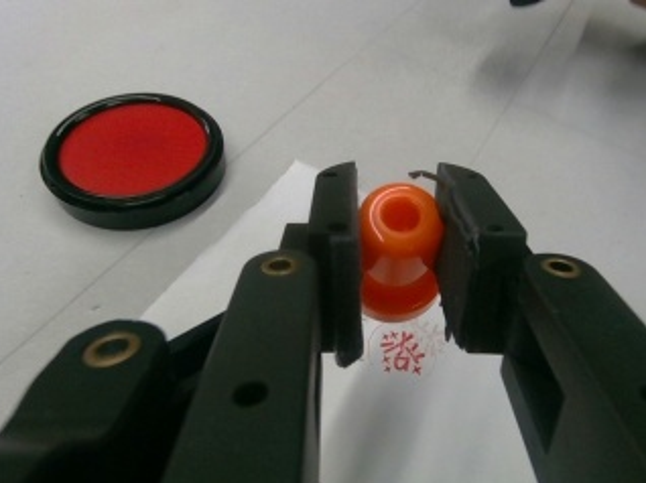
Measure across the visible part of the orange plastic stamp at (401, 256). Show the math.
Physical size ≈ 3.2 cm
Opposite edges: (401, 183), (401, 319)
Size in pixels = 319 - 183 = 136 px
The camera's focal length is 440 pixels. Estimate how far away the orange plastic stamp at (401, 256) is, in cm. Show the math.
Distance from the camera = focal length × physical size / size in pixels = 440 × 3.2 / 136 = 10.4 cm
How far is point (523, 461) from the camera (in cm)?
13.5
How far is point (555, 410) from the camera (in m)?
0.07
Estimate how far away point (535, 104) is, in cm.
25.1
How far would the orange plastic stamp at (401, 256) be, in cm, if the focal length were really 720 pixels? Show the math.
Distance from the camera = focal length × physical size / size in pixels = 720 × 3.2 / 136 = 16.9 cm
